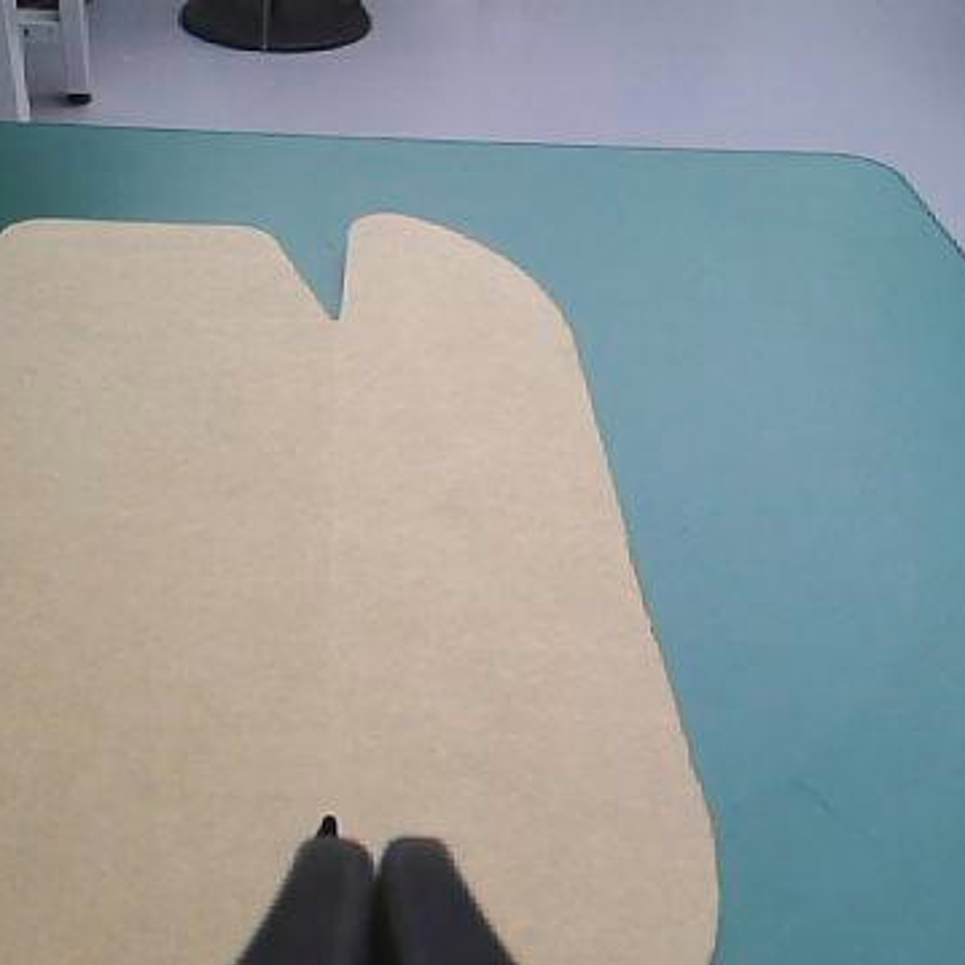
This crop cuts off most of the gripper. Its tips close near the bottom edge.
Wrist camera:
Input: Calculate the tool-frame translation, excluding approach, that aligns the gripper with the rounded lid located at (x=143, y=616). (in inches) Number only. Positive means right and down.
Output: [-2.6, 3.1]
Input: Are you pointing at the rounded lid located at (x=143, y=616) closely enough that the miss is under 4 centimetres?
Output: nope
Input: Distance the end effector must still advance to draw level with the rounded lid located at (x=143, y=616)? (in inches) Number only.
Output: 10.6
